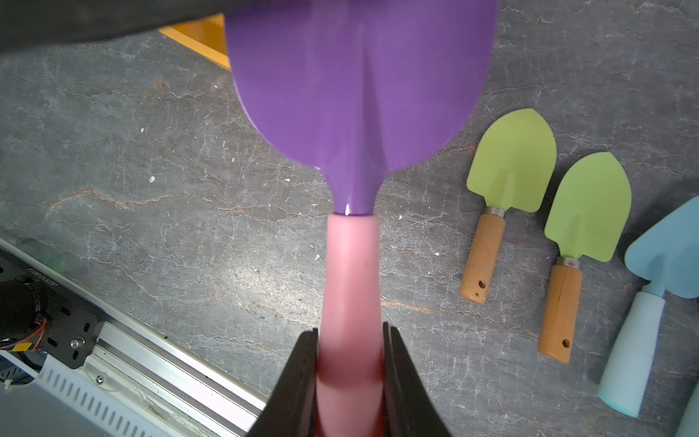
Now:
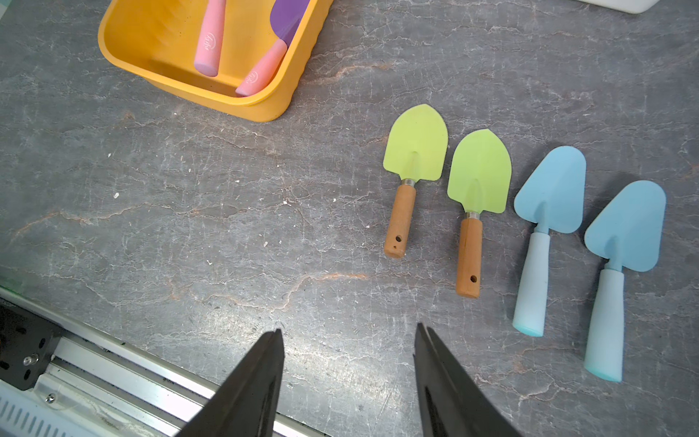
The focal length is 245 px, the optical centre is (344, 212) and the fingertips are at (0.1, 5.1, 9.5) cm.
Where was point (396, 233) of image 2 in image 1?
[479, 277]
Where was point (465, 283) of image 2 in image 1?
[554, 346]
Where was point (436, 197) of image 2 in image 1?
[525, 230]
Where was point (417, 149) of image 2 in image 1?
[513, 169]
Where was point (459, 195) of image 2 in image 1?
[556, 233]
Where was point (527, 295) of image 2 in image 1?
[622, 365]
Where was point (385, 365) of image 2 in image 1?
[439, 404]
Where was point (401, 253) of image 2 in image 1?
[483, 301]
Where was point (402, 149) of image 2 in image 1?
[494, 167]
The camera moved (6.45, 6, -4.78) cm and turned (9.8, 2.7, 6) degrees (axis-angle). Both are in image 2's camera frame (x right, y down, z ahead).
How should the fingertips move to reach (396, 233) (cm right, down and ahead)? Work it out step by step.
In image 1: (479, 277)
Lens distortion: small
Without the rotation = (479, 277) rotated by (-9.8, -2.7, -6) degrees = (480, 307)
Shift in x = 480 - 396 = 84 px
Pixels from centre = 480 - 344 = 136 px
Depth = (focal length * move right - pixels from centre * move ahead) / shift = (245 * 6.45 - 136 * (-4.78)) / 84 = (1580.25 - (-650.08)) / 84 = 2230.33 / 84 = 26.6 cm
Right of the camera ≈ 5.6 cm
Down from the camera ≈ 2.1 cm
From the fingertips = (right, down, depth) - fingertips = (5.6, 2.1, 26.6) - (0.1, 5.1, 9.5) = (5.5, -3.0, 17.1) cm
Between the fingers? no
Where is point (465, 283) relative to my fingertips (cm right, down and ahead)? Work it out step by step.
In image 1: (554, 346)
Lens distortion: small
Without the rotation = (554, 346) rotated by (-9.8, -2.7, -6) degrees = (571, 374)
Shift in x = 571 - 465 = 106 px
Pixels from centre = 571 - 344 = 227 px
Depth = (focal length * move right - pixels from centre * move ahead) / shift = (245 * 6.45 - 227 * (-4.78)) / 106 = (1580.25 - (-1085.06)) / 106 = 2665.31 / 106 = 25.1 cm
Right of the camera ≈ 12.5 cm
Down from the camera ≈ 6.8 cm
From the fingertips = (right, down, depth) - fingertips = (12.5, 6.8, 25.1) - (0.1, 5.1, 9.5) = (12.4, 1.7, 15.6) cm
Between the fingers? no
